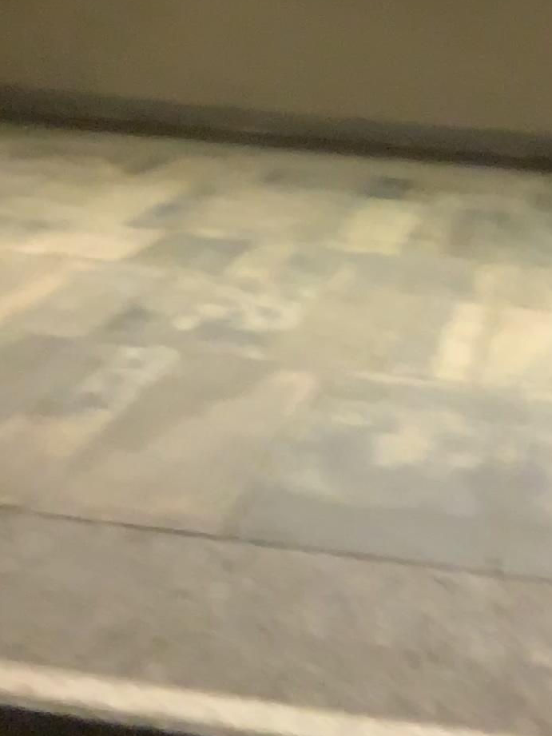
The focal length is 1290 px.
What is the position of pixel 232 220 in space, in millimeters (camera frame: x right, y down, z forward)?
(-97, -333, 2911)

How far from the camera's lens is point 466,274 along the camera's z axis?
2.56 meters

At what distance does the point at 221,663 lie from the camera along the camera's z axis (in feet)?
3.72

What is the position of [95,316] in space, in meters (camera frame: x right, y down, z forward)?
(-0.29, -0.09, 2.13)

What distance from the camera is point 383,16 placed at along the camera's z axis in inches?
156

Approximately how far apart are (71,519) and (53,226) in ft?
4.59

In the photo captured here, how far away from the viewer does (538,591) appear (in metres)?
1.29

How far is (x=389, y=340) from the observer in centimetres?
210

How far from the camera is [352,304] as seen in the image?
2.29 metres

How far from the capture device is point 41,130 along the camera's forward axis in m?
4.06

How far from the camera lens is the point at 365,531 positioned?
4.73 feet

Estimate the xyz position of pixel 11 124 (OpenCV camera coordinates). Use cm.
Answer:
(-85, -78, 414)

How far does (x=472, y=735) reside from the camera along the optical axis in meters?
1.05
